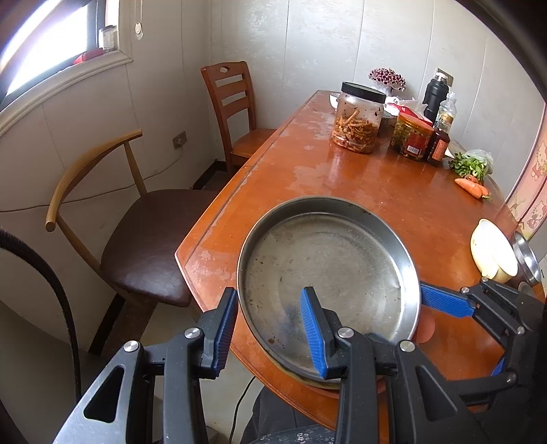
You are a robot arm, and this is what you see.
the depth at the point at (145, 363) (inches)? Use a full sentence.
From where the picture was taken, the point at (145, 363) is about 2.4 in away.

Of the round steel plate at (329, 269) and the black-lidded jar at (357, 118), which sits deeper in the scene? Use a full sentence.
Ranking the round steel plate at (329, 269) and the black-lidded jar at (357, 118) by depth, the farther comes out as the black-lidded jar.

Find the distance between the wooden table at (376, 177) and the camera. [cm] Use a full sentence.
In camera coordinates, the wooden table at (376, 177) has a depth of 32.4 cm.

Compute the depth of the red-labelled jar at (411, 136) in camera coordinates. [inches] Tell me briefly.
The red-labelled jar at (411, 136) sits 14.5 in from the camera.

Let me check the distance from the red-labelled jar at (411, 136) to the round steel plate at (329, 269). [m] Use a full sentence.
Measured in 3D, the distance from the red-labelled jar at (411, 136) to the round steel plate at (329, 269) is 0.441 m.

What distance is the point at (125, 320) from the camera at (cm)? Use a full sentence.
Seen from the camera, the point at (125, 320) lies at a depth of 80.7 cm.

